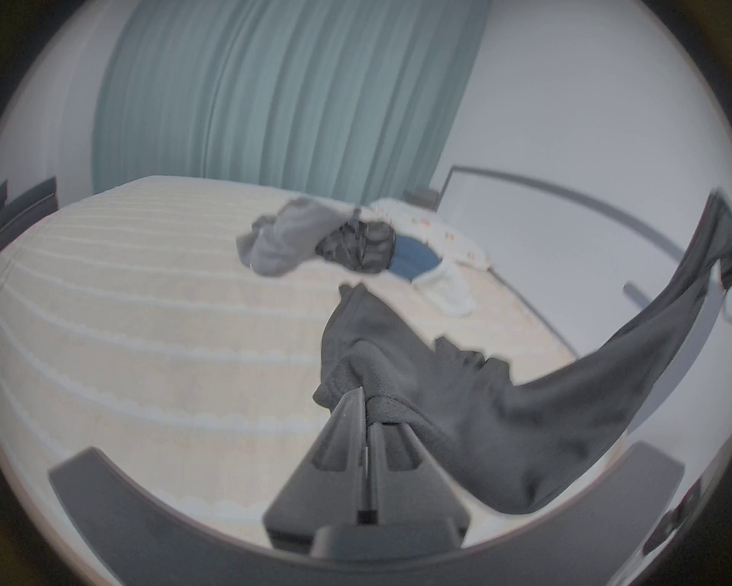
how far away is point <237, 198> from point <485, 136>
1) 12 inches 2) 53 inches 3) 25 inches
2)

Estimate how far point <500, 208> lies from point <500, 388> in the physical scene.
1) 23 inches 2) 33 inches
2)

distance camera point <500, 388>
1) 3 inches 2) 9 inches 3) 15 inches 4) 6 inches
2)

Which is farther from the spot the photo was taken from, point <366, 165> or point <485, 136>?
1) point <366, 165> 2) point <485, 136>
1)

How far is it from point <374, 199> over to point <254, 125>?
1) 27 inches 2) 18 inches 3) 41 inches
3)

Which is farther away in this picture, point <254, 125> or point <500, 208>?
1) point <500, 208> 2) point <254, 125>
2)

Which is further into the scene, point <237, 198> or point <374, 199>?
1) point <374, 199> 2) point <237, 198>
1)

